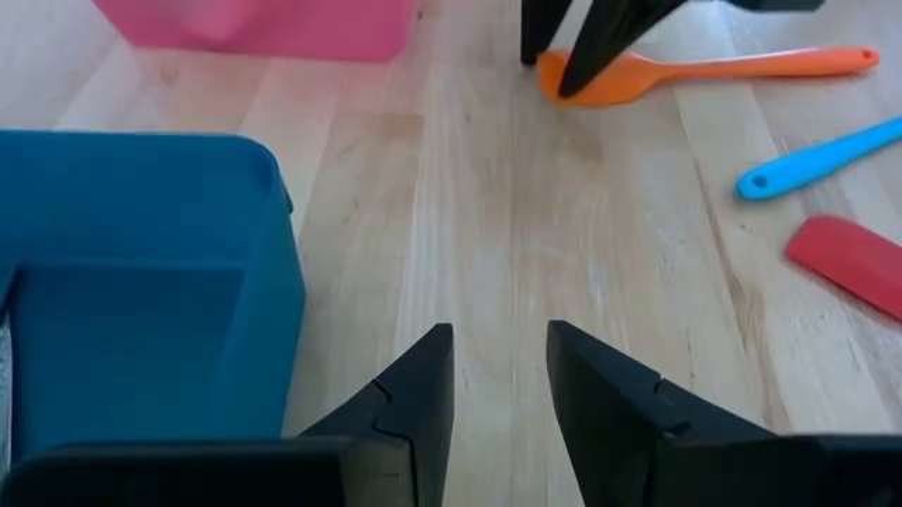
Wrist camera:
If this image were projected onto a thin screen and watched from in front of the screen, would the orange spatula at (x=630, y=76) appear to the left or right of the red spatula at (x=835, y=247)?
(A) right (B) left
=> B
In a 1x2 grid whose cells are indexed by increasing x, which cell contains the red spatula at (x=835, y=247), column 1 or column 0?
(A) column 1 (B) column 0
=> A
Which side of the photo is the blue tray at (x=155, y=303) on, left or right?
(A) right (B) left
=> B
